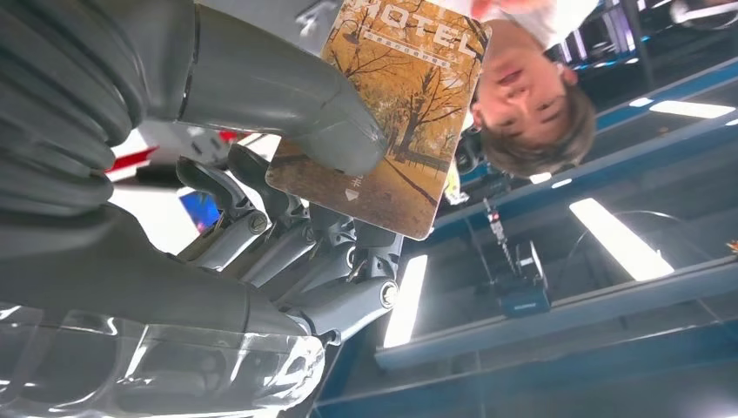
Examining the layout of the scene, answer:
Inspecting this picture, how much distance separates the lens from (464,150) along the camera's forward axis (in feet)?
7.15

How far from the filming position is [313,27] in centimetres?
366.3

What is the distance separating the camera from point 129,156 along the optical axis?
4.434ft

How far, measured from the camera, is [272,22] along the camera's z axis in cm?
310.4

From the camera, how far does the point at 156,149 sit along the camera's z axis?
4.237ft
